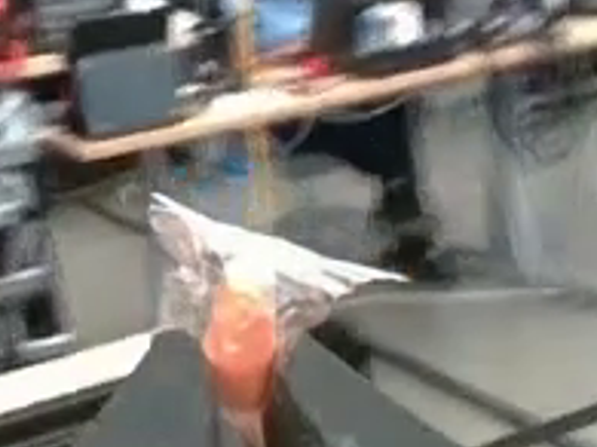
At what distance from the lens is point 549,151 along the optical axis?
10.775 ft

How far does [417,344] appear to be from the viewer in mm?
2838

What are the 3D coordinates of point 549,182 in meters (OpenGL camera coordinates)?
(0.788, 0.137, -3.366)

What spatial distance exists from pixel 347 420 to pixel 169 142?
2130 mm

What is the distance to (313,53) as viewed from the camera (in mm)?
2821

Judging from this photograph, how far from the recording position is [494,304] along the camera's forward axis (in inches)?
120.68

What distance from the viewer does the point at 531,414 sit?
2400 mm

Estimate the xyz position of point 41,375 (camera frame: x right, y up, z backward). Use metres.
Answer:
(-0.193, -0.113, -0.717)

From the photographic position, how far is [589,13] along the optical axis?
327.9cm

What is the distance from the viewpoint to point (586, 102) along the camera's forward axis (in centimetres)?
364.7

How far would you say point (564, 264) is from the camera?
3346 millimetres

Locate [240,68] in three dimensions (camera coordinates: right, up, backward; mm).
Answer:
(-166, 417, -2664)

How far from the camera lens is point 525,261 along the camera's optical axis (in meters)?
3.146
